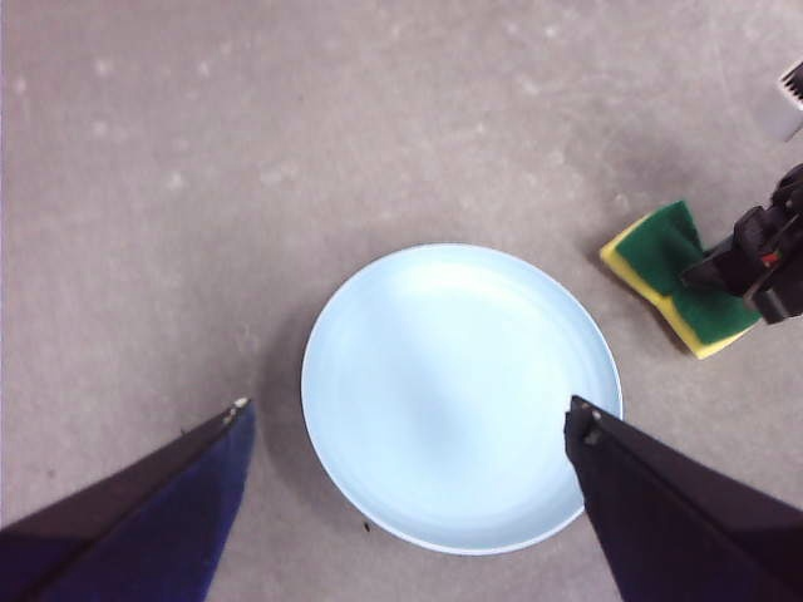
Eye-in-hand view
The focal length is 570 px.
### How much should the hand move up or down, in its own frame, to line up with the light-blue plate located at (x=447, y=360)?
The gripper should go 4.0 inches down.

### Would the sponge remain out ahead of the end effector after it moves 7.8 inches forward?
Yes

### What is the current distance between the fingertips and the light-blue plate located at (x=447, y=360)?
Distance is 10.5 inches.

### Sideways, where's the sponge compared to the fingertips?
Roughly 6.8 inches to the right for the sponge.

